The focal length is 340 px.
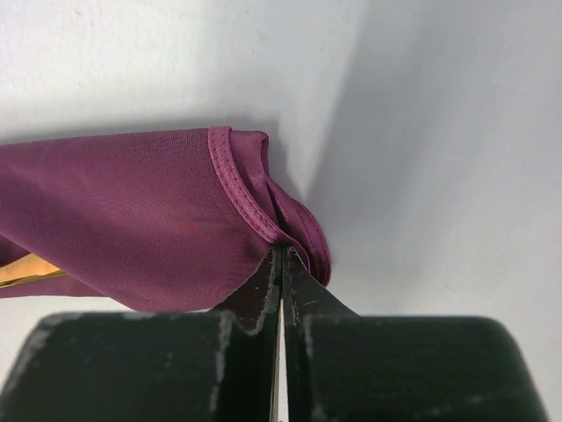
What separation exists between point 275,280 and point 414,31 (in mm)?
89

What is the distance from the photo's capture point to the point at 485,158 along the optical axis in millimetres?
114

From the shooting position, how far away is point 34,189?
6.46 inches

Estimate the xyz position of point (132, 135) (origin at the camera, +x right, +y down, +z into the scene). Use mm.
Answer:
(-64, -33, 143)

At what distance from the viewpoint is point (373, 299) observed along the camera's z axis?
0.15 m

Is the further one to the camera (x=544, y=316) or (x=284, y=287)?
(x=544, y=316)

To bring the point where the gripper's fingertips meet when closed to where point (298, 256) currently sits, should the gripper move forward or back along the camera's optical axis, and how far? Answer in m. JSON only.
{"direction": "back", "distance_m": 0.020}

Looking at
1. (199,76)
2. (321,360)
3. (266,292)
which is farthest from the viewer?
(199,76)

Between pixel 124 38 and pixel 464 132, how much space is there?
0.449 feet

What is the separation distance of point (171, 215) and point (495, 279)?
0.13 meters

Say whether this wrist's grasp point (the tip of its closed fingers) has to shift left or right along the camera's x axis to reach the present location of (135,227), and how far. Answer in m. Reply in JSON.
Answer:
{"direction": "left", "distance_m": 0.067}

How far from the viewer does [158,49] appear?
13.7 centimetres

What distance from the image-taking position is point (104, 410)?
0.095 feet

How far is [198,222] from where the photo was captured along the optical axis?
0.480 ft

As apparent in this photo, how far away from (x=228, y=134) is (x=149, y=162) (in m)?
0.04

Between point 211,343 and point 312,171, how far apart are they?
0.11 m

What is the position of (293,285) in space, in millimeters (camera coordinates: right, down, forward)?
(2, 20, 98)

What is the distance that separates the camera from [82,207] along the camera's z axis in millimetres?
161

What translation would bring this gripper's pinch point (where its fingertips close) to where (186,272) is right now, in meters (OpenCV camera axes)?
(-0.043, 0.009, 0.005)

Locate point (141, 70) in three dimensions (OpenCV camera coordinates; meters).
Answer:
(-0.060, -0.060, 0.143)

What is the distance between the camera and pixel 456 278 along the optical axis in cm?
13.4

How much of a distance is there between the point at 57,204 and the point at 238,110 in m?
0.10

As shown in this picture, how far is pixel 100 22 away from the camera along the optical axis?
0.14 meters

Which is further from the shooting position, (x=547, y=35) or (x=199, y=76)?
(x=199, y=76)

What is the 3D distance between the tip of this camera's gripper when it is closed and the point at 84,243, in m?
0.10

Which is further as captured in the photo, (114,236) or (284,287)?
(114,236)

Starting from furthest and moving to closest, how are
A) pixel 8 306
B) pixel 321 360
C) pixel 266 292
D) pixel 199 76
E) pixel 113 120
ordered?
1. pixel 8 306
2. pixel 113 120
3. pixel 199 76
4. pixel 266 292
5. pixel 321 360
